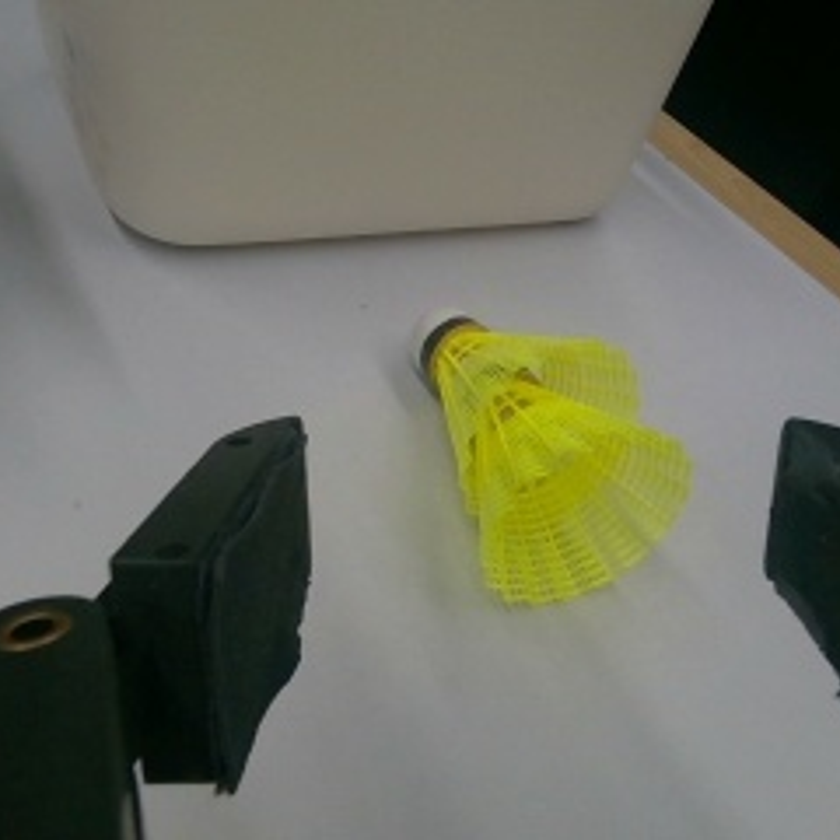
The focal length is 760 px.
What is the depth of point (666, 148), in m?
0.511
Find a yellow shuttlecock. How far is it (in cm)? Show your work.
Location: (561, 404)
Edges: (529, 339), (608, 582)
Span in the image = sqrt((608 - 529)^2 + (582 - 339)^2) = 256 px
True span ≈ 7.8 cm
Depth = focal length * true span / span in the image = 760 * 7.8 / 256 = 23.2 cm
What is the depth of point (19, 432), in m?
0.216
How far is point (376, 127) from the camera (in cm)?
27.8
